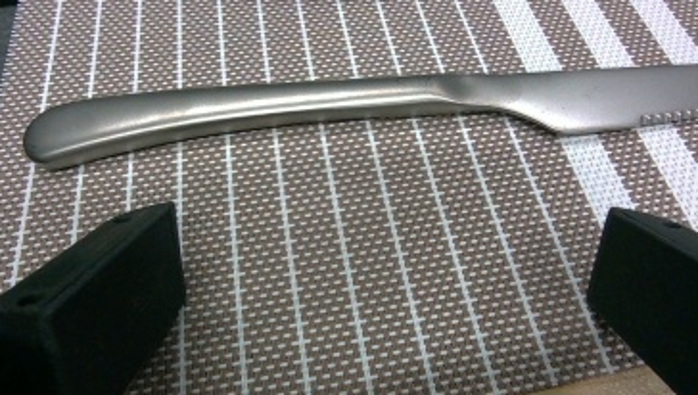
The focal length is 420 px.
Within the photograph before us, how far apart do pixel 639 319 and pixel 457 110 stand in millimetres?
66

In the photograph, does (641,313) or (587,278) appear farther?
(587,278)

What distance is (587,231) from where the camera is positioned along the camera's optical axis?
10.2 centimetres

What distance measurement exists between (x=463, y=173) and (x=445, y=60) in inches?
1.55

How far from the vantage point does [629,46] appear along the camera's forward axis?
130 millimetres

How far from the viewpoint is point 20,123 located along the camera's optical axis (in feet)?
0.378

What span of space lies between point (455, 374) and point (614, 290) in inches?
1.40

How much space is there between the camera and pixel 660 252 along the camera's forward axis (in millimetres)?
69

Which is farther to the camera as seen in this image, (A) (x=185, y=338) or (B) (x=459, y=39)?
(B) (x=459, y=39)

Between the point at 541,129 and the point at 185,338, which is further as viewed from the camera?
the point at 541,129

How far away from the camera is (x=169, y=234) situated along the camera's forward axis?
8.0 cm

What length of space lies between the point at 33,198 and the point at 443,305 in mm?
106

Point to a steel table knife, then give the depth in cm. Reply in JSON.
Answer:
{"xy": [344, 108], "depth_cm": 11.3}

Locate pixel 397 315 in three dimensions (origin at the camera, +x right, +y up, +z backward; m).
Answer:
(0.011, -0.026, -0.093)

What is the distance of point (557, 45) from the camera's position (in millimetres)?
130

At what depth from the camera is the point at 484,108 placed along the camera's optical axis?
0.115m

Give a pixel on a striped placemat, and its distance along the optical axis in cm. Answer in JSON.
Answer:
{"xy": [344, 294], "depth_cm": 9.5}

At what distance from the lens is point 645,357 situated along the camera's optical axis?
0.239 feet

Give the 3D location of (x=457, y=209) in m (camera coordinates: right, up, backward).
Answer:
(0.027, -0.003, -0.104)
